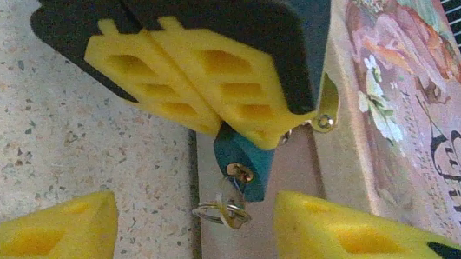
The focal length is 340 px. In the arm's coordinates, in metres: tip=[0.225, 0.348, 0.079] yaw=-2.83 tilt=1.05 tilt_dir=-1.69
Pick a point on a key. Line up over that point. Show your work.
Key: pixel (232, 198)
Spot straight below the gripper: (100, 220)
Error right in the picture ≈ 0.011 m
Error up in the picture ≈ 0.002 m
Picture right, in the arm's axes = (cos(yaw), sin(yaw)) = (cos(-2.83), sin(-2.83)) = (-0.952, -0.307)
Picture up, in the arm's axes = (-sin(yaw), cos(yaw)) = (0.307, -0.952)
Move = error right × picture right + error up × picture up = 0.011 × (-0.952, -0.307) + 0.002 × (0.307, -0.952) = (-0.010, -0.005) m
New position = tip + move = (0.225, 0.348) + (-0.010, -0.005) = (0.215, 0.343) m
Distance to move = √((-0.010)² + (-0.005)²) = 0.011 m
Lined up already (within 0.02 m)? 0.011 < 0.02, so yes
